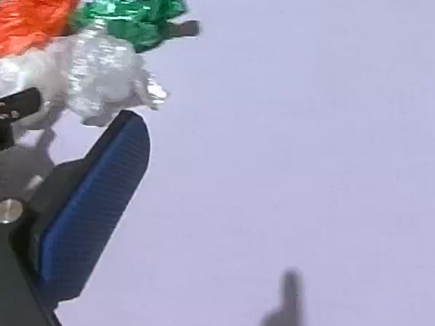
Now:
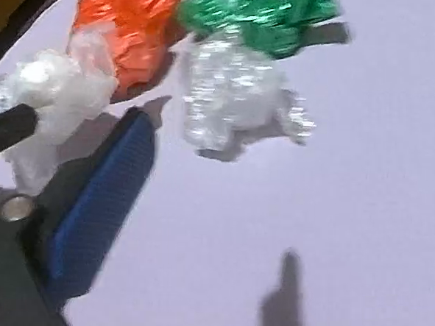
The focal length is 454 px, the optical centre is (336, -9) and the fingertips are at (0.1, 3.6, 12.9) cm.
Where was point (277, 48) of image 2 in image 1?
[142, 42]
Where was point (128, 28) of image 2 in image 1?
[32, 29]
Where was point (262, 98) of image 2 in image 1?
[121, 72]
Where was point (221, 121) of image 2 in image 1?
[93, 92]
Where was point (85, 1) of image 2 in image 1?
out of view
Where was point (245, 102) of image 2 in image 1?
[109, 75]
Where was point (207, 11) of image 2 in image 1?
[90, 15]
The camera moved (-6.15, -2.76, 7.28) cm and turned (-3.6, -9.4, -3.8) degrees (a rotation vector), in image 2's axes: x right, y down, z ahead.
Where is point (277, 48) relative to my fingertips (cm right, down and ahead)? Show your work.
Same point in image 1: (142, 42)
Lens distortion: too large to triangulate
Estimated depth ≈ 29.4 cm
Right of the camera = (x - centre x) × depth / focal length = (277 - 336) × 29.4 / 454 = -3.8 cm
Down from the camera = (y - centre y) × depth / focal length = (48 - (-9)) × 29.4 / 454 = 3.7 cm
Offset = (right, down, depth) - fingertips = (-3.8, 3.7, 29.4) - (0.1, 3.6, 12.9) = (-3.9, 0.1, 16.5) cm
Is that point where the fingertips would close? no
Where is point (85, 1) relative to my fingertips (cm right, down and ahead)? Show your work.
Same point in image 1: out of view, so can't triangulate
Estimated depth ≈ 29.0 cm
Right of the camera ≈ -18.0 cm
Down from the camera ≈ 0.8 cm
Offset = (right, down, depth) - fingertips = (-18.0, 0.8, 29.0) - (0.1, 3.6, 12.9) = (-18.1, -2.8, 16.1) cm
Is that point where the fingertips would close? no
